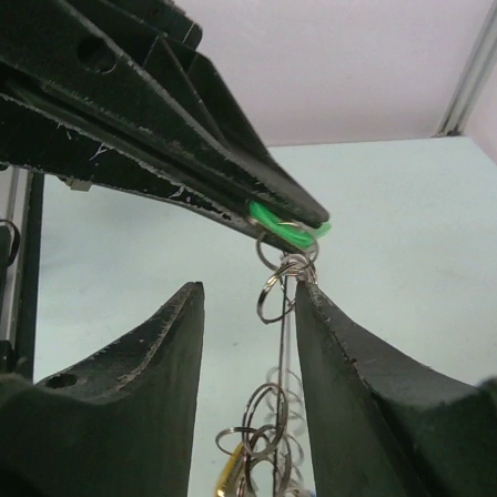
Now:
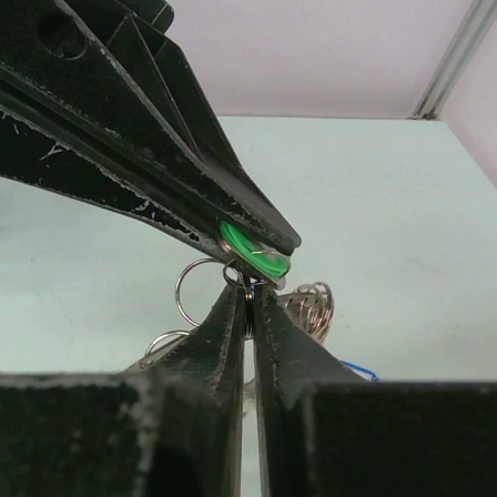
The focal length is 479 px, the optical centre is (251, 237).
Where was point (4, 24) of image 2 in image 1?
moved
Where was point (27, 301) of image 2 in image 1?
[79, 329]
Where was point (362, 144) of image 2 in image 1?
[388, 165]
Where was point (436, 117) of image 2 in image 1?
[461, 133]
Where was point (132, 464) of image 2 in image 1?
on the gripper
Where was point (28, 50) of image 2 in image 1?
moved
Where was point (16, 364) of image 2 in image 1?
hidden
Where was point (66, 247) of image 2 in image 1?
[112, 279]
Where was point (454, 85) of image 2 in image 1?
[475, 101]
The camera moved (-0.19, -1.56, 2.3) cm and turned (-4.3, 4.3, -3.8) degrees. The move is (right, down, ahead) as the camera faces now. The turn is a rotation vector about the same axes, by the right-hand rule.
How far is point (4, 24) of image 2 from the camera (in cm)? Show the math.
In image 1: it moved, so can't triangulate
Depth by eye ≈ 8.7 cm
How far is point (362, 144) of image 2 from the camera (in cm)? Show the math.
In image 1: (388, 165)
Lens distortion: small
With the camera's turn undone = (388, 165) rotated by (4.3, -4.3, 3.8) degrees = (357, 138)
Shift in y = 138 - 144 = -6 px, too small to triangulate
Depth by eye ≈ 73.6 cm
